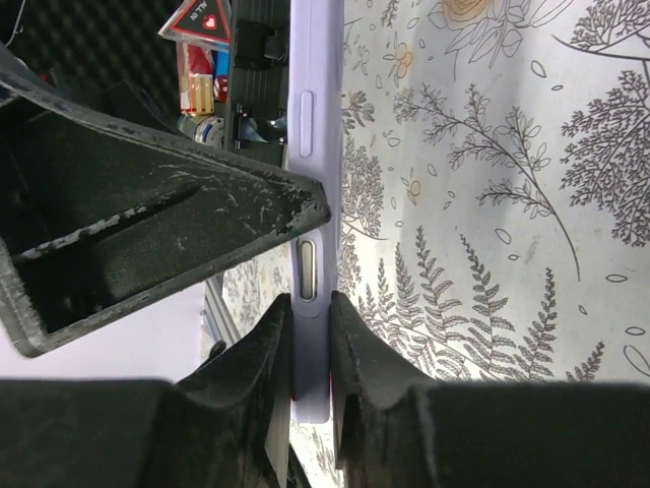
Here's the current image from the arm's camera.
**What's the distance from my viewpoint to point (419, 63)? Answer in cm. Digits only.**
21.2

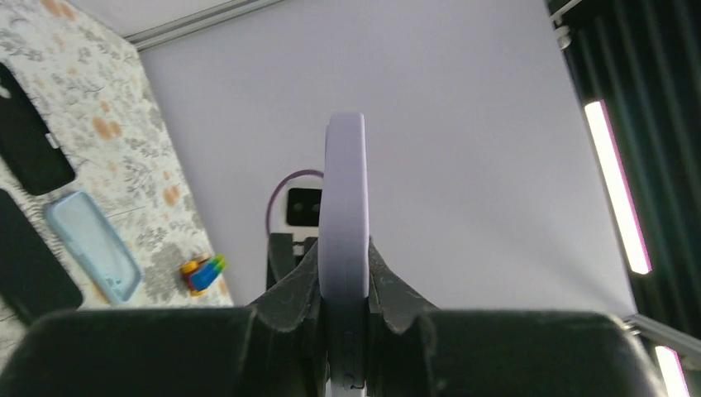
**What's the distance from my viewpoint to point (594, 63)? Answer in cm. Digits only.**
220.9

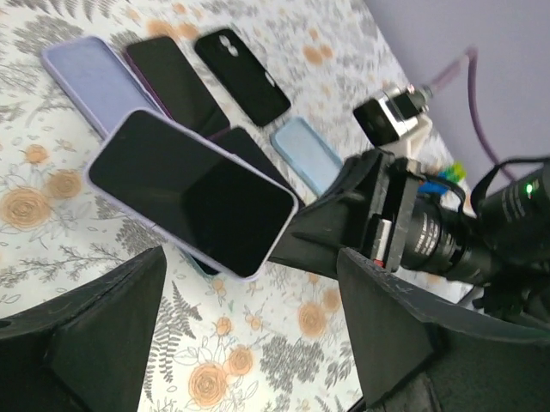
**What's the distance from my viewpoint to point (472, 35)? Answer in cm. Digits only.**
69.7

